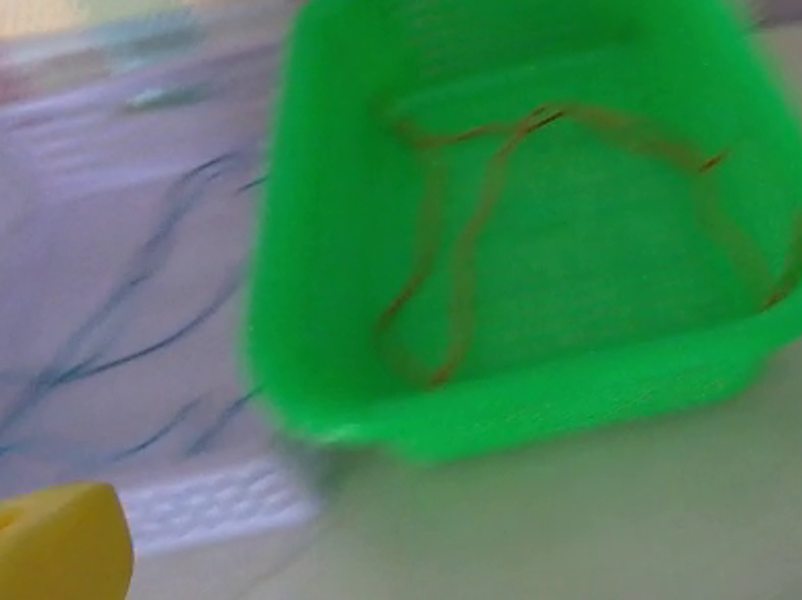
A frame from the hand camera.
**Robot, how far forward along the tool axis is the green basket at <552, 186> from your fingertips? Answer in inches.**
15.3

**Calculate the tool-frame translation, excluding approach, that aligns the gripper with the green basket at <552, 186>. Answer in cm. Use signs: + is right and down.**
(+2.1, +13.0)

